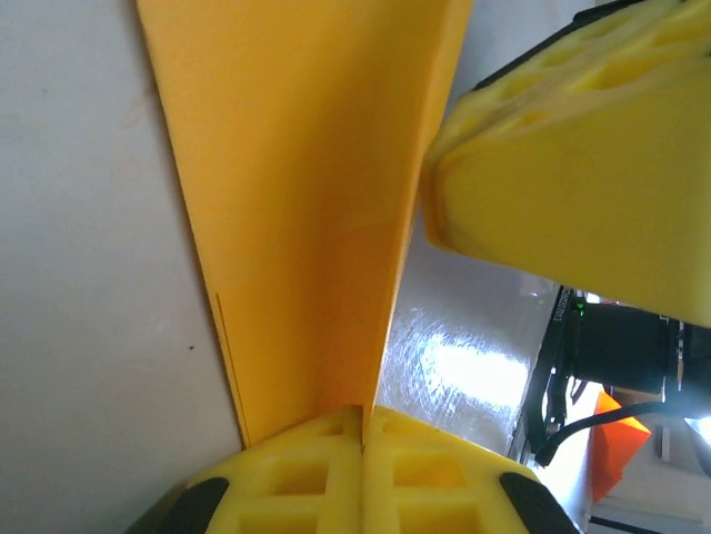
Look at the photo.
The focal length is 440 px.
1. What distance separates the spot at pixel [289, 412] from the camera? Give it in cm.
8.4 centimetres
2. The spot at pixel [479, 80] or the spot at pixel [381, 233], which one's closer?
The spot at pixel [381, 233]
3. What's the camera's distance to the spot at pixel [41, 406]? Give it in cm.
5.1 centimetres
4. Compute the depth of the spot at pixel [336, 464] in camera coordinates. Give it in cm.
6.8 centimetres
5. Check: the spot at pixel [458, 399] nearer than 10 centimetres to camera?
No
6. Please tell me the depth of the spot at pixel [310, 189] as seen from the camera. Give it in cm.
7.8 centimetres
